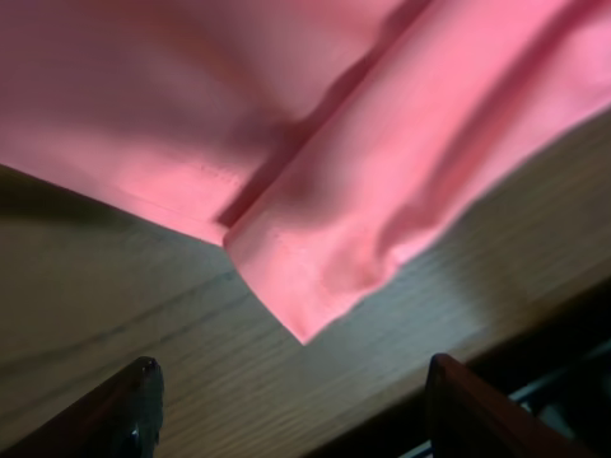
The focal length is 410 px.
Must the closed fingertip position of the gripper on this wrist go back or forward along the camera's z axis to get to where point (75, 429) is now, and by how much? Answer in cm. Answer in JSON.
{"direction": "back", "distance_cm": 3.5}

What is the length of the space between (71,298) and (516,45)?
0.154m

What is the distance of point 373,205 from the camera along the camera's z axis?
5.10 inches

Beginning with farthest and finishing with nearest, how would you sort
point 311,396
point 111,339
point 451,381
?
point 311,396 > point 111,339 > point 451,381

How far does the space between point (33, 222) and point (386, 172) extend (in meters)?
0.103

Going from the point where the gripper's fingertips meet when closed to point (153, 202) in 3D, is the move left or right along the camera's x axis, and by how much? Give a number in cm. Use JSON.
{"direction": "left", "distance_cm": 3.9}

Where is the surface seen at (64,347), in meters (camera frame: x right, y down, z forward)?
(-0.083, 0.041, 0.138)

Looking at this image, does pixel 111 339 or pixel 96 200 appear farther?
pixel 111 339

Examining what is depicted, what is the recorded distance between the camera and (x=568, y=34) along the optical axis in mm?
117

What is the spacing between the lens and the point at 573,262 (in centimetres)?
18.6

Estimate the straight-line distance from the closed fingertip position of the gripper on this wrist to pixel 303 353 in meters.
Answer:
0.079

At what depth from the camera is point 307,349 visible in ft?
0.562

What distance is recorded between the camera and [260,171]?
0.122 m

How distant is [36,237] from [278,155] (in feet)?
0.242

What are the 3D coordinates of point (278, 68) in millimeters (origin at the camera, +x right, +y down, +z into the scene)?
(-7, -42, 108)

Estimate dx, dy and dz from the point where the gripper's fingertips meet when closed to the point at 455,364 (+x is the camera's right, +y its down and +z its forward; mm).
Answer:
(37, -6, -8)

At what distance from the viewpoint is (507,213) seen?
15.9 cm

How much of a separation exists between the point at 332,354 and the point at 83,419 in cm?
12.5

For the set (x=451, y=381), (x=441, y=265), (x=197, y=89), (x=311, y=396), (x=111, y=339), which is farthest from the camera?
(x=311, y=396)

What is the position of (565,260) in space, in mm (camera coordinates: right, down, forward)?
(113, 14, 184)

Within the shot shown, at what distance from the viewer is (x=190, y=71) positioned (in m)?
0.103

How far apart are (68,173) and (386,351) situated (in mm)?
144

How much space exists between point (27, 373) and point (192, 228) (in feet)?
0.269

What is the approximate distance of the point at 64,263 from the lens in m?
0.121

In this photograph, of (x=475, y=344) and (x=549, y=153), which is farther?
(x=475, y=344)

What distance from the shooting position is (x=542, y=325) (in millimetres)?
205
